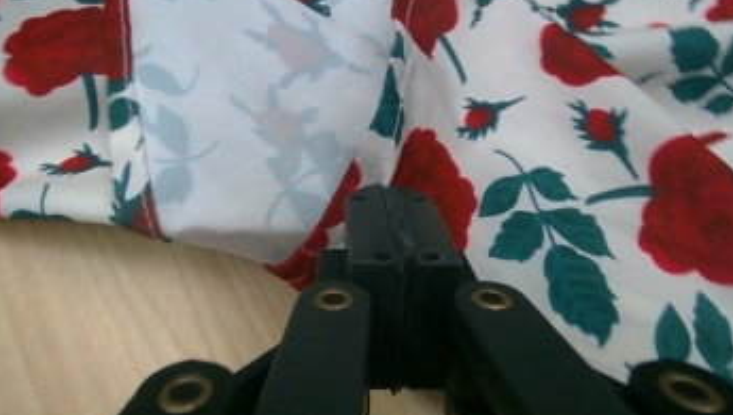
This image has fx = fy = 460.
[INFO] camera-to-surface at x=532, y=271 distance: 5.1 inches
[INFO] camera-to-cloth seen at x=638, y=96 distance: 6.0 inches
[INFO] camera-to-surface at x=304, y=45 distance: 5.6 inches
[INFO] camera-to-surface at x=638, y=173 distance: 5.8 inches
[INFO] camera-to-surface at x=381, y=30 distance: 6.4 inches
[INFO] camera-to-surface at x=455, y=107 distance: 6.1 inches
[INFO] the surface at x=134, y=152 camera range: 4.5 inches
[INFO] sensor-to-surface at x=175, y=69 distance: 4.8 inches
